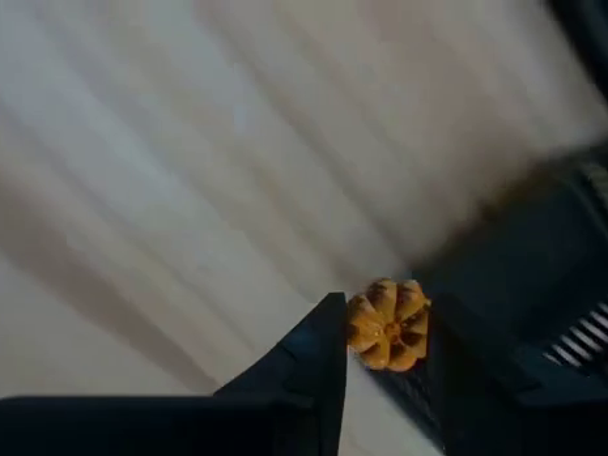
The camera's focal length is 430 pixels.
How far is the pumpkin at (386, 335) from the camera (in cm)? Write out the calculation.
True span ~ 2.1 cm
Endpoints: (384, 368), (390, 280)
Span in the image = sqrt((390 - 384)**2 + (368 - 280)**2) = 88 px
Distance from the camera = focal length * true span / span in the image = 430 * 2.1 / 88 = 10.3 cm
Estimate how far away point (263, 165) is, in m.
0.203
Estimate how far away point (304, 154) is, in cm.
20.5
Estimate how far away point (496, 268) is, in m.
0.230
